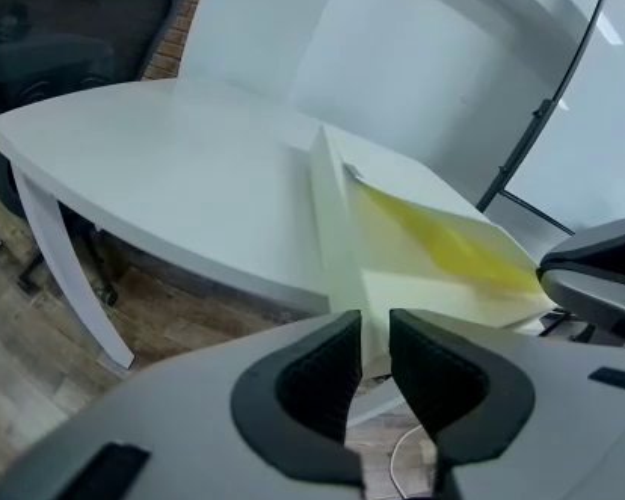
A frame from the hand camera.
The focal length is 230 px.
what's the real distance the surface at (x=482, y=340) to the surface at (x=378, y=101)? 85.1 cm
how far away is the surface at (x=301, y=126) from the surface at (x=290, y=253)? 41.3 cm
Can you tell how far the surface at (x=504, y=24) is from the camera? 36.4 cm
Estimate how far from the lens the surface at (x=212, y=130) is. 31.6 cm
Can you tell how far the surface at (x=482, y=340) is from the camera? 6.4 cm
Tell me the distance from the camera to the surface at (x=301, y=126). 49.2 cm
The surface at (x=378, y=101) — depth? 68.0 cm
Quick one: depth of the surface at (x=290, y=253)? 19.7 cm
